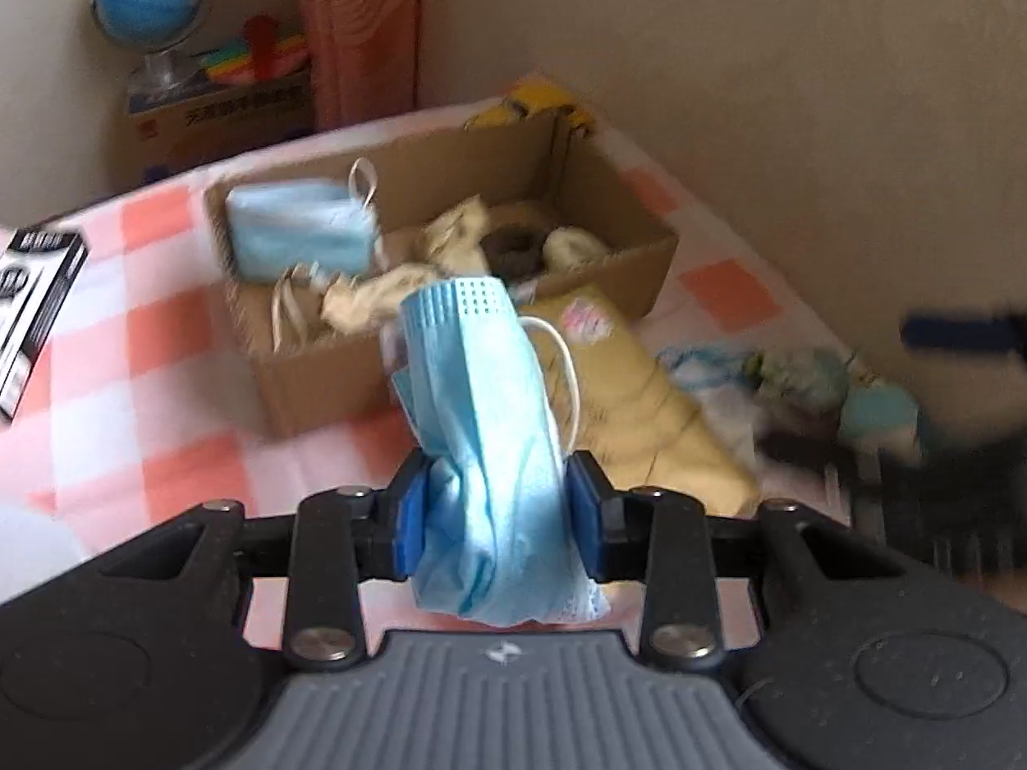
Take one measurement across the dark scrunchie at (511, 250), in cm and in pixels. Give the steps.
True size: about 3.5 cm
Edge pixels: (483, 251), (542, 256)
Apparent size = sqrt((542 - 483)^2 + (256 - 251)^2) = 59 px
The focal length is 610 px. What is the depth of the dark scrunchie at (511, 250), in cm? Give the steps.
Distance from the camera = focal length * true size / apparent size = 610 * 3.5 / 59 = 36.2 cm
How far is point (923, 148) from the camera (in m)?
0.276
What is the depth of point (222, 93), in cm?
88.6
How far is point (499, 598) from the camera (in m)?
0.120
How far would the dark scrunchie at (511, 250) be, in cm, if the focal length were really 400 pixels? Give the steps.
Distance from the camera = focal length * true size / apparent size = 400 * 3.5 / 59 = 23.7 cm
